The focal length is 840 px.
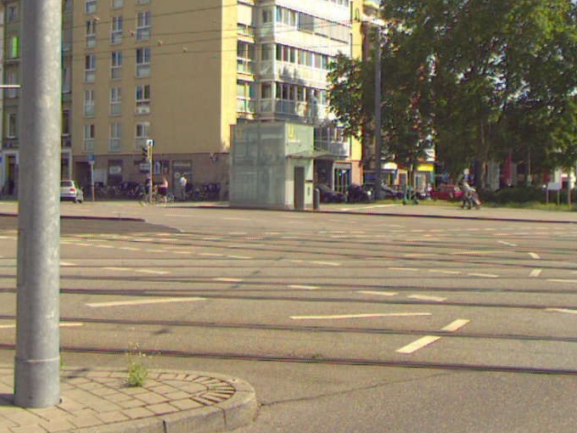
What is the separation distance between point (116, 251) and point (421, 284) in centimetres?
591

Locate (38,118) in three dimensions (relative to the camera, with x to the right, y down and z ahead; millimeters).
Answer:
(-1399, -526, 4536)

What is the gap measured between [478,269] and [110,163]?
53780 millimetres

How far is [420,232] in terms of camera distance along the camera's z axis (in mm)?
22083

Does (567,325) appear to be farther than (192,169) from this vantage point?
No

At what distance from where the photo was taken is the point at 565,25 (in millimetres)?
52813

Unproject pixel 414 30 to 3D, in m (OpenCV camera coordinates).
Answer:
(8.20, -11.80, 56.13)

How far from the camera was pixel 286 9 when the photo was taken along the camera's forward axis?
63822 millimetres

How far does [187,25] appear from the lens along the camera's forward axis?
5930cm

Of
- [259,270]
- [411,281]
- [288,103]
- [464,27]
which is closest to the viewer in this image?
[411,281]

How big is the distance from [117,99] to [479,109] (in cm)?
2659

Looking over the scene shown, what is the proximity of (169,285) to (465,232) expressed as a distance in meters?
13.3

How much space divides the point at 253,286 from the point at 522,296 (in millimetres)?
3148

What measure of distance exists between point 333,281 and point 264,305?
2578mm

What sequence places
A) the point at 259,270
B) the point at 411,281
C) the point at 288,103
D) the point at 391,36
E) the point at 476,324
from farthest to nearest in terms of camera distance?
the point at 288,103, the point at 391,36, the point at 259,270, the point at 411,281, the point at 476,324

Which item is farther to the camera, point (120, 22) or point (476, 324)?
point (120, 22)

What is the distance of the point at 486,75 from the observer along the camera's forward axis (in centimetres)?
5521

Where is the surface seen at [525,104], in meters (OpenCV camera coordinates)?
(18.03, -8.34, 66.78)

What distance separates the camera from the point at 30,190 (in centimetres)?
451

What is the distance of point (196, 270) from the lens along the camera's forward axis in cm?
1222

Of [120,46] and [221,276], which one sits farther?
[120,46]

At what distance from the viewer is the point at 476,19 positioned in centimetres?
6202

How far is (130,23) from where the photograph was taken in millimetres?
62407
